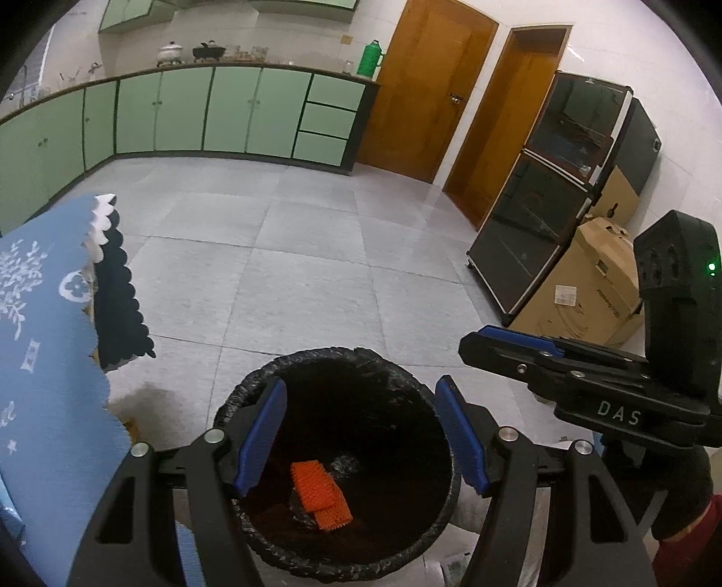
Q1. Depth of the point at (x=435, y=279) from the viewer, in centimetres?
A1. It's roughly 123.6 centimetres from the lens.

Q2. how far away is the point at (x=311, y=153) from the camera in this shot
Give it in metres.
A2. It's roughly 1.775 metres from the lens.

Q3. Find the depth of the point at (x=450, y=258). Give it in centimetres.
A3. I'd say 144.0 centimetres.

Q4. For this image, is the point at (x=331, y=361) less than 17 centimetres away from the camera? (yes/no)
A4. No.

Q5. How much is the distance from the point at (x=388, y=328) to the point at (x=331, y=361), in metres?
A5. Roughly 0.527 metres in a straight line.

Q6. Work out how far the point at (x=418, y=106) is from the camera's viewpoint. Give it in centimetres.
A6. The point at (x=418, y=106) sits about 198.7 centimetres away.

